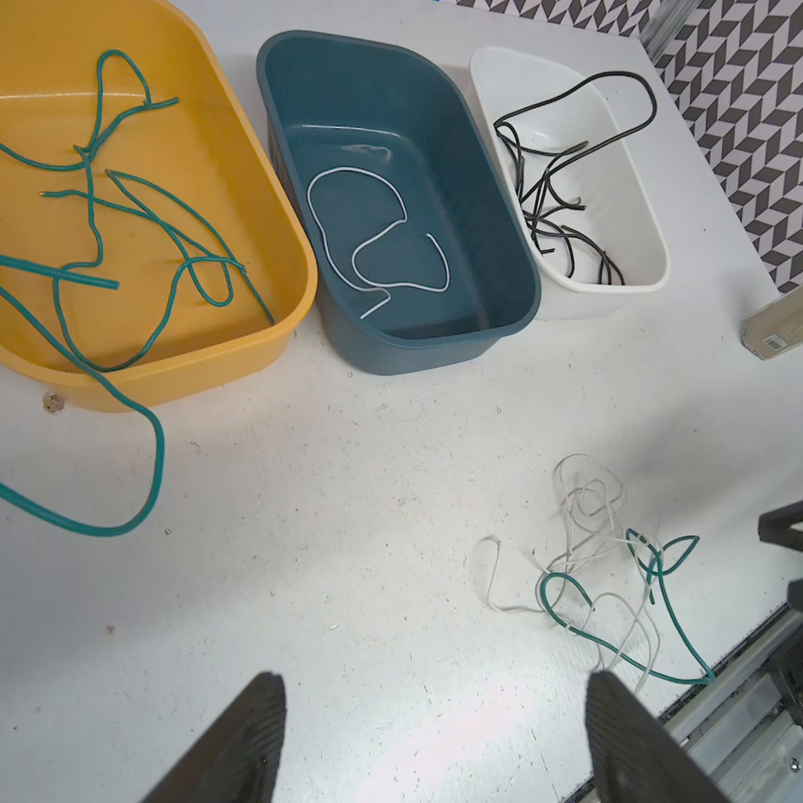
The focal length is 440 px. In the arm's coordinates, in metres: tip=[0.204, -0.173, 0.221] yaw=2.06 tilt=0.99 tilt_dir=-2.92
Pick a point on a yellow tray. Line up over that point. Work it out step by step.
Yellow tray: at (5, 57)
Spot straight below the gripper: (291, 689)
Error right in the image ≈ -0.229 m
Error up in the image ≈ 0.340 m
Image right, in the arm's axes = (cos(yaw), sin(yaw)) = (cos(2.06), sin(2.06)) = (-0.470, 0.883)
Image up, in the arm's axes = (-sin(yaw), cos(yaw)) = (-0.883, -0.470)
Move = error right × image right + error up × image up = -0.229 × (-0.470, 0.883) + 0.340 × (-0.883, -0.470) = (-0.193, -0.362) m
Goal = tip + move = (0.204, -0.173) + (-0.193, -0.362) = (0.011, -0.535) m
Length of the move = √((-0.193)² + (-0.362)²) = 0.410 m
Already lined up (within 0.02 m)? 0.410 ≥ 0.02, so no
